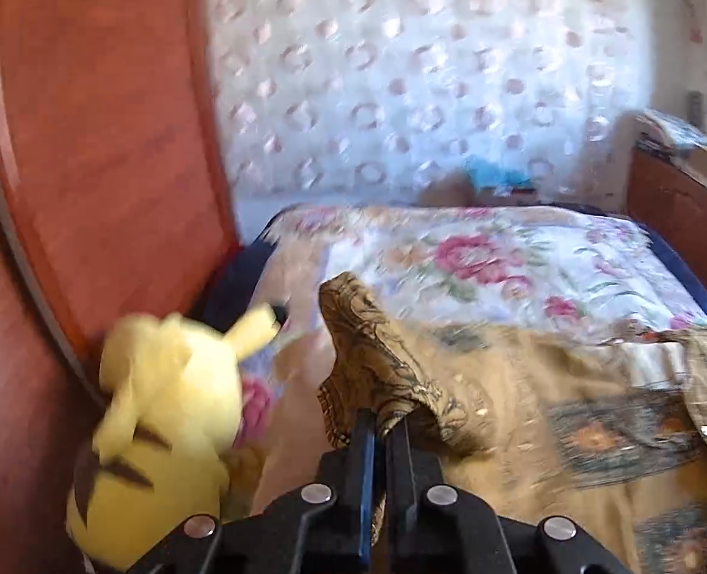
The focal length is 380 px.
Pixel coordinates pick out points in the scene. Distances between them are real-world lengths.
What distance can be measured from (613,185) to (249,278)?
201.4cm

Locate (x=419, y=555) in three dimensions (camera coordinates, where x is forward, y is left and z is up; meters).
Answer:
(0.057, -0.012, -0.050)

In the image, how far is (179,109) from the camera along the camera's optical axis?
0.74 m

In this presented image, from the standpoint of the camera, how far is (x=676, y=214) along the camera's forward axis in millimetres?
1332

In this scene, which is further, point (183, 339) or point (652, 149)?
point (652, 149)

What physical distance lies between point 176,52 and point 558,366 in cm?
95.0

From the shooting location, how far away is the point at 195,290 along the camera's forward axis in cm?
85.0

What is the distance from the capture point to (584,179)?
1749mm

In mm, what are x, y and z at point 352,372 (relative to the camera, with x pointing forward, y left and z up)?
(135, 1, -31)

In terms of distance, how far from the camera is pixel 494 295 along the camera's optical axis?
80.8 cm

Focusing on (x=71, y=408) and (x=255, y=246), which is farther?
(x=255, y=246)

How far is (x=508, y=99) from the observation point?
161.0cm

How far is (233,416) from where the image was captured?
487 mm

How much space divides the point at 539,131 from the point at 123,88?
1830mm

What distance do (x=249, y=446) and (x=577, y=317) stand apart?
2.270 feet

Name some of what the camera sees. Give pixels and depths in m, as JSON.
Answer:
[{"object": "yellow plush toy", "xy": [157, 438], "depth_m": 0.369}, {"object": "floral-quilted bed", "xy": [488, 267], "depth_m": 0.922}, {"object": "reddish-brown wooden wardrobe", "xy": [102, 162], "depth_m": 0.503}, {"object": "circle-patterned sheer curtain", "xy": [420, 70], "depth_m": 1.566}]

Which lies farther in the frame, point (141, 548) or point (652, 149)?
point (652, 149)

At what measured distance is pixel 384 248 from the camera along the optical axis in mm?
1052
